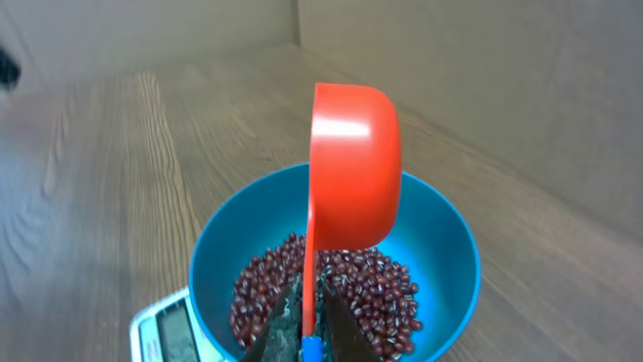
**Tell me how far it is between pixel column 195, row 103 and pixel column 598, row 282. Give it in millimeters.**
650

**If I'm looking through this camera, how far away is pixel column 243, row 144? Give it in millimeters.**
500

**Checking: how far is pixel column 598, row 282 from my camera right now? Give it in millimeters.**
281

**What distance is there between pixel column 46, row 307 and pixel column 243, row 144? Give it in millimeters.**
298

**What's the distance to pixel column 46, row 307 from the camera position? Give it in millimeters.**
292

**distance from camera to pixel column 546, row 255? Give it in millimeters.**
305

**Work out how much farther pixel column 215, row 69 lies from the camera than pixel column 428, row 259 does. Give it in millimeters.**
558

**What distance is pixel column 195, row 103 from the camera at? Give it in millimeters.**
641

